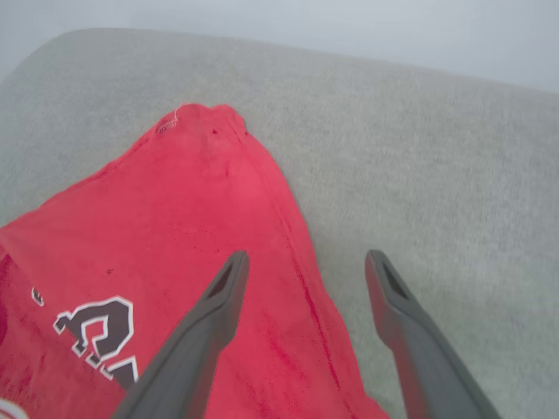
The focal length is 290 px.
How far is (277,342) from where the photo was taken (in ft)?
0.640

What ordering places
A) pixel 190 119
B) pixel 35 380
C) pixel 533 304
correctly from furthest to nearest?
pixel 190 119 → pixel 35 380 → pixel 533 304

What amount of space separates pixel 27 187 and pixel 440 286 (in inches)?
16.32

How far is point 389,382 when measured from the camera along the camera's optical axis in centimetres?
17.5

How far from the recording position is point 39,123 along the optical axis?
0.372 metres

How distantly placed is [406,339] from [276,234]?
0.532ft

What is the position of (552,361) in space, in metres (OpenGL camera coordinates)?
(0.168, -0.094, -0.160)

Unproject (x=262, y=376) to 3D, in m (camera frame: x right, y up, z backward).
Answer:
(-0.011, -0.109, -0.189)

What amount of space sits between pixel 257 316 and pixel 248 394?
4.7cm

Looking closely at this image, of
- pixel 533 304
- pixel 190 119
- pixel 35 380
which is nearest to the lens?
pixel 533 304

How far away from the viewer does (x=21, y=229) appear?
0.262 metres

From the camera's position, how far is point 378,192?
0.746 ft

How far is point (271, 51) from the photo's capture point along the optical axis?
341mm

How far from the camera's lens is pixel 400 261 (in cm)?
20.1

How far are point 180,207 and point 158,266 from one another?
53mm

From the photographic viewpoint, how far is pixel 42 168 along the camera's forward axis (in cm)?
33.0

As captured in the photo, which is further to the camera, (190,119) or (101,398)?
(190,119)

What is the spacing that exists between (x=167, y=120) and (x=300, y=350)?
0.254 m

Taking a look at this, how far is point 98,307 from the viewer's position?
0.208 m

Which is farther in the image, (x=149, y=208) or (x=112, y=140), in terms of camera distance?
(x=112, y=140)

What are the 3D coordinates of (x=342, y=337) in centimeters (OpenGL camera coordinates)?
(4.3, -8.6, -19.1)

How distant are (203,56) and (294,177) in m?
0.224

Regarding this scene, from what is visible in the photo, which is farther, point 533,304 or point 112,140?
point 112,140
